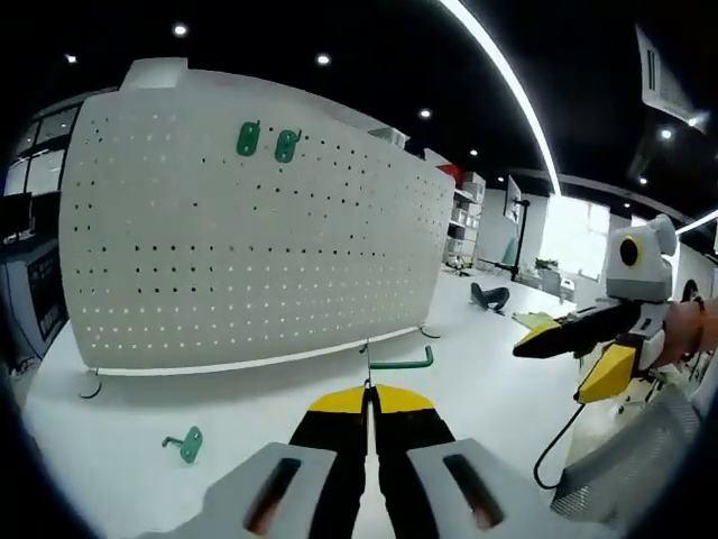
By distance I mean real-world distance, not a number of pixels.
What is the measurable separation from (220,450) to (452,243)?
4.482 m

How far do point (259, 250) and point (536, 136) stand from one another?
11.173 ft

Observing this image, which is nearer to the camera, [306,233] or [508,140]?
[306,233]

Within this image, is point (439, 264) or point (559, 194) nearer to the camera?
point (439, 264)

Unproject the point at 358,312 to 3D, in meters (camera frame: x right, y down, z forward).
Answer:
(-0.011, 0.068, 0.427)

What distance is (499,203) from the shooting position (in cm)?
473.5

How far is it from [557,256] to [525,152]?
2339 millimetres

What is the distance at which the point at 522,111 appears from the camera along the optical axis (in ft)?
6.944

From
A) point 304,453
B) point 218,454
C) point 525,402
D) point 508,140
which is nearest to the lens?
point 304,453

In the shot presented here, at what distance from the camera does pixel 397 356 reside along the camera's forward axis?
0.427 metres

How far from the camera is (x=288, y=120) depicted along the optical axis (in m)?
0.249

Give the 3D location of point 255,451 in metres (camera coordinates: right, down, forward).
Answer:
(-0.113, 0.183, 0.176)

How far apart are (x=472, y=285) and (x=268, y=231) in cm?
78.3

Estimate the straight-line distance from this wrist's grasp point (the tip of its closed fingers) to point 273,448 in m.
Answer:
0.076

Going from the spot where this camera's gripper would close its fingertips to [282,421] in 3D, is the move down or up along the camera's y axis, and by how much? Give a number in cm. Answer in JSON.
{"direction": "down", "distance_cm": 12.2}

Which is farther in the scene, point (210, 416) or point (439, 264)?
point (439, 264)

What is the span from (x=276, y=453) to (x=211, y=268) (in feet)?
0.870

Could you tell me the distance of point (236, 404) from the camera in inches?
9.13

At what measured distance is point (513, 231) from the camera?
4.400 meters

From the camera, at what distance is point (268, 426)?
21.7 centimetres

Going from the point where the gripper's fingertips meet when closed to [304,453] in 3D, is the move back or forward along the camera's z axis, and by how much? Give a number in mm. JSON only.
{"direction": "back", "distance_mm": 72}

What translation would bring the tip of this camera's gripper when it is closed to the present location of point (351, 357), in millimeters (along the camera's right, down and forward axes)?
(-20, 95, 278)

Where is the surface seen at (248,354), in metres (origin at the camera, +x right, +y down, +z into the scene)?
(-0.173, 0.118, 0.310)

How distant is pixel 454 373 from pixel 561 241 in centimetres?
548.0

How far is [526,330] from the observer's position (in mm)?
645

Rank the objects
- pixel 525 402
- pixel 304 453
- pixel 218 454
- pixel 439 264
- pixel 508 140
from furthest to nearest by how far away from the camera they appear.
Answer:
pixel 508 140
pixel 439 264
pixel 525 402
pixel 218 454
pixel 304 453

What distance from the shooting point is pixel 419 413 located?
0.240ft
